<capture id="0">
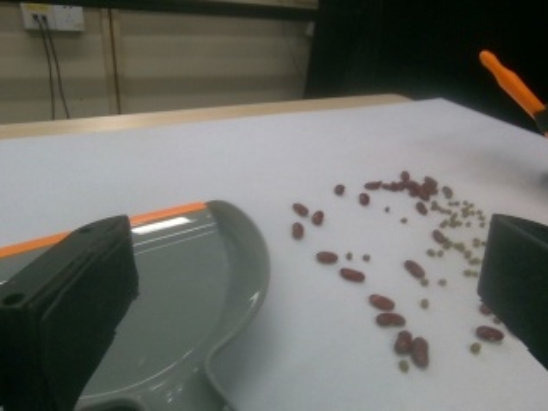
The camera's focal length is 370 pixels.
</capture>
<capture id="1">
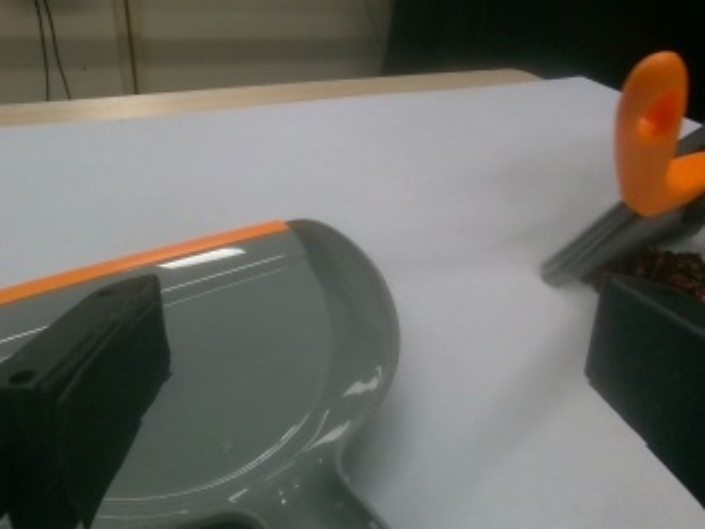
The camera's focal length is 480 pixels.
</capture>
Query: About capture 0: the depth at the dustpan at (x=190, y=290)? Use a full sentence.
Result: The scene depth at the dustpan at (x=190, y=290) is 215 millimetres.
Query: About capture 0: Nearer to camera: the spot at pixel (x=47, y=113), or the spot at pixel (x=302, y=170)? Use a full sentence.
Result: Of the spot at pixel (x=47, y=113) and the spot at pixel (x=302, y=170), the one in front from the camera's view is the spot at pixel (x=302, y=170).
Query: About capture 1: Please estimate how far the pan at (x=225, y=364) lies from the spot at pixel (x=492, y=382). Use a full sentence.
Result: The pan at (x=225, y=364) and the spot at pixel (x=492, y=382) sit about 113 millimetres from each other.
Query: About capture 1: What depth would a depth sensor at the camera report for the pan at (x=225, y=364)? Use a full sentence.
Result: The pan at (x=225, y=364) appears at a camera distance of 190 millimetres.
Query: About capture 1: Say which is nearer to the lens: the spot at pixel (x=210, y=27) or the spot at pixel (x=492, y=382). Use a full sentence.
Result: Measured from the camera, the closer of the spot at pixel (x=210, y=27) and the spot at pixel (x=492, y=382) is the spot at pixel (x=492, y=382).
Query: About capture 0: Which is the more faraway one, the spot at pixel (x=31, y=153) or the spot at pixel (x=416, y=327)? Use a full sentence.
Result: Of the spot at pixel (x=31, y=153) and the spot at pixel (x=416, y=327), the one with the larger depth is the spot at pixel (x=31, y=153).
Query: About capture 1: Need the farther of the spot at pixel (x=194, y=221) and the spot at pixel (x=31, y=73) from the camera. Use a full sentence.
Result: Between the spot at pixel (x=194, y=221) and the spot at pixel (x=31, y=73), the object deeper in the scene is the spot at pixel (x=31, y=73).
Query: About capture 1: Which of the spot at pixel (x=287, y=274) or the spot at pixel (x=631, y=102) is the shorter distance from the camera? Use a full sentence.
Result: Measured from the camera, the closer of the spot at pixel (x=287, y=274) and the spot at pixel (x=631, y=102) is the spot at pixel (x=631, y=102).
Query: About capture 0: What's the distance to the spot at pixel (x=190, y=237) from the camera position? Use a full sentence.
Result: The spot at pixel (x=190, y=237) sits 253 millimetres from the camera.
